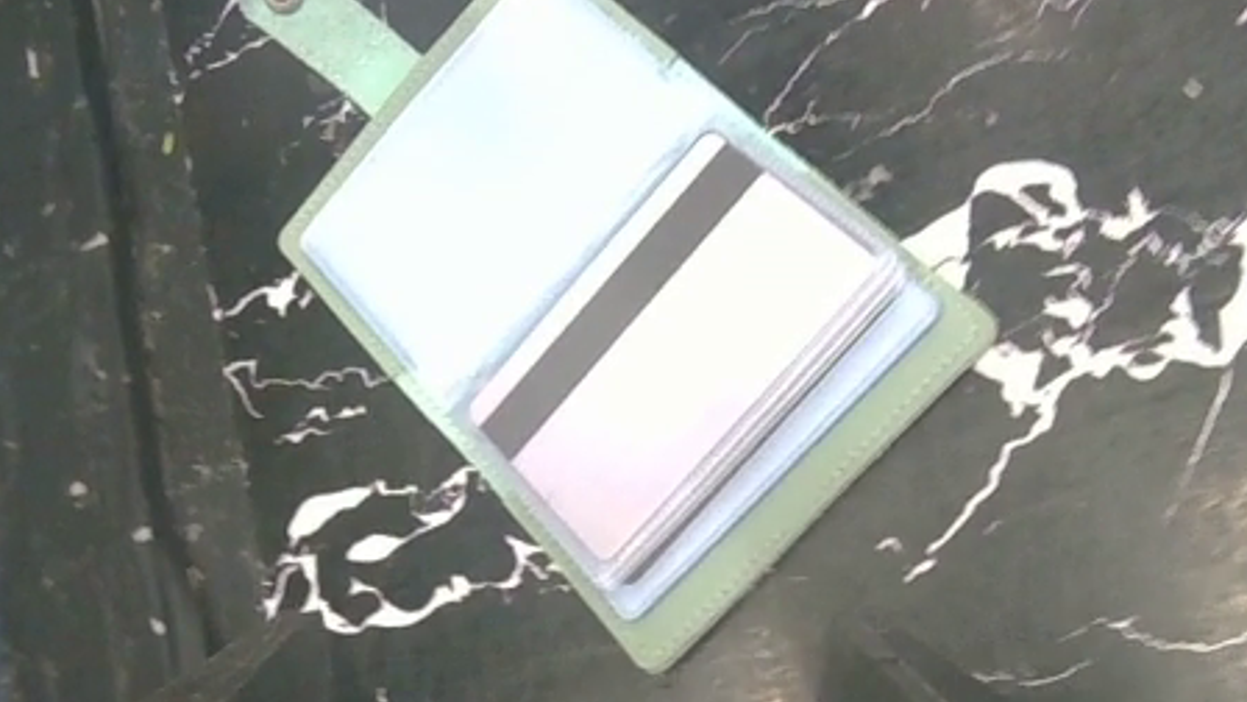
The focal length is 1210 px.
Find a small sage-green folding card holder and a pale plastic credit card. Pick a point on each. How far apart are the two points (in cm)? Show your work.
Small sage-green folding card holder: pixel (438, 218), depth: about 29.8 cm
Pale plastic credit card: pixel (702, 357), depth: about 26.1 cm
Gap in the image plane: about 7.3 cm
Depth gap = 29.8 - 26.1 = 3.7 cm
Total distance = sqrt(gap in the image plane^2 + depth gap^2) = sqrt(7.3^2 + 3.7^2) = 8.2 cm
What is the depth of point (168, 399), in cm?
34.3
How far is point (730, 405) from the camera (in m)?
0.256
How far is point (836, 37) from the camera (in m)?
0.276
